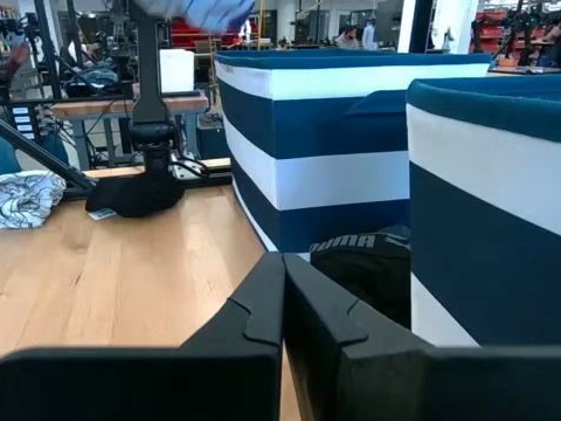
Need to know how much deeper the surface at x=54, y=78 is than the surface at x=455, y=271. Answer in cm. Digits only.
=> 183.1
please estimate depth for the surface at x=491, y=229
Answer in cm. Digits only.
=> 14.2
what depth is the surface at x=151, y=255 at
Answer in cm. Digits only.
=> 52.7
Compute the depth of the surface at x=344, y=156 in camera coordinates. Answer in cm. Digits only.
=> 43.5
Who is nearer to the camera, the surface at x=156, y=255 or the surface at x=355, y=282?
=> surface at x=355, y=282
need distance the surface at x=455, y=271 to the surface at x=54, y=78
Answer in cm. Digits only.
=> 240.2
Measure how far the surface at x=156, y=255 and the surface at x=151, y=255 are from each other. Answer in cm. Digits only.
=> 0.7
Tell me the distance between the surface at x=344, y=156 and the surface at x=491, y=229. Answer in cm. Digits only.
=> 30.1
